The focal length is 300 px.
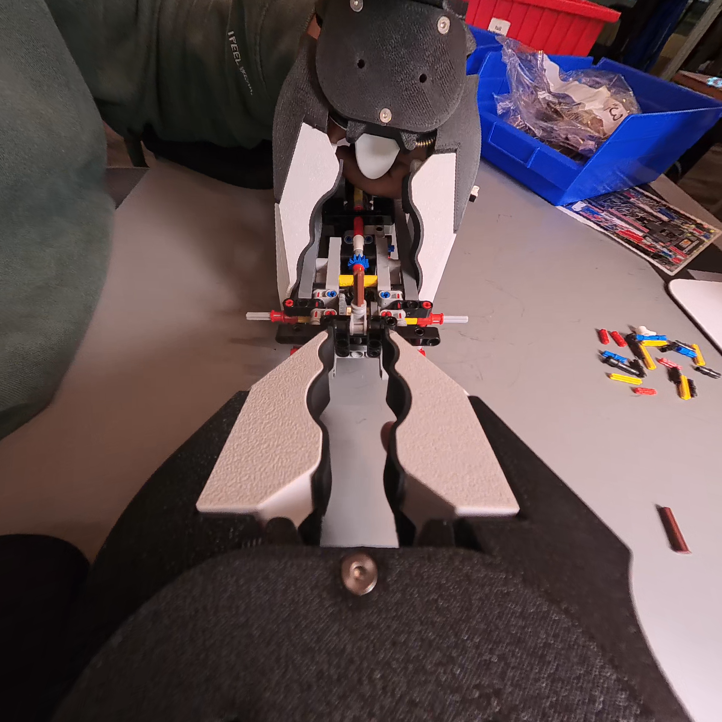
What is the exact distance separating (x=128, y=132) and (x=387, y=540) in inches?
18.23

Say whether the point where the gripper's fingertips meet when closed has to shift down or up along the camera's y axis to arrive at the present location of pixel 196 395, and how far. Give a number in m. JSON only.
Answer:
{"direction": "down", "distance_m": 0.035}

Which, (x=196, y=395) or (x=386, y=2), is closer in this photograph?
(x=386, y=2)

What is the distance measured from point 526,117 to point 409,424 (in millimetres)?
484

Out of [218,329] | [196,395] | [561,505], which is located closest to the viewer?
[561,505]

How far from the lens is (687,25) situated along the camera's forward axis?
11.703 feet

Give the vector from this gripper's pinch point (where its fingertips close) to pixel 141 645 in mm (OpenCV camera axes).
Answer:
(-30, 54, -111)

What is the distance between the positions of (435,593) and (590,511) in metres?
0.039

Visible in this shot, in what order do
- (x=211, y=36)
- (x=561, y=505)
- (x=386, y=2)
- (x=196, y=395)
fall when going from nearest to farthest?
1. (x=561, y=505)
2. (x=386, y=2)
3. (x=196, y=395)
4. (x=211, y=36)

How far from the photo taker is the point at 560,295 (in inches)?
11.48

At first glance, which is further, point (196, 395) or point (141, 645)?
point (196, 395)

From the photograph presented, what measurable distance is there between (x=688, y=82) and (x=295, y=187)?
2.413 m

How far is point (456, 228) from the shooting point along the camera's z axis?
0.176 metres

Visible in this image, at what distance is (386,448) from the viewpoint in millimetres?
182

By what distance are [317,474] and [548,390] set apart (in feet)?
0.705

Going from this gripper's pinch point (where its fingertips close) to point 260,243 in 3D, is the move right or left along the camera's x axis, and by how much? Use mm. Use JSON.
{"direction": "left", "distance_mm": 91}

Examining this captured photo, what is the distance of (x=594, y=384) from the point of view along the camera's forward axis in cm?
23.4

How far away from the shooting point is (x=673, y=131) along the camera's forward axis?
378 mm

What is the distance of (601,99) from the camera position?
414 millimetres

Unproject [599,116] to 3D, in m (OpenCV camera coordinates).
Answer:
(0.313, -0.321, 0.398)

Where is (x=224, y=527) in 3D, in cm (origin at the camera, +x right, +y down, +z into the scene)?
(-2.7, 3.3, 6.0)

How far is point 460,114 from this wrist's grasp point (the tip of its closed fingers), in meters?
0.124

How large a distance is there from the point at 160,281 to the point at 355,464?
20.2cm

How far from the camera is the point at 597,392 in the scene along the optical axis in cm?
23.0

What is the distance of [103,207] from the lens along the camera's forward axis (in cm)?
25.2

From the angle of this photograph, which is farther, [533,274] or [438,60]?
[533,274]

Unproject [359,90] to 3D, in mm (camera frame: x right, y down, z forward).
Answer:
(-1, -130, 146)
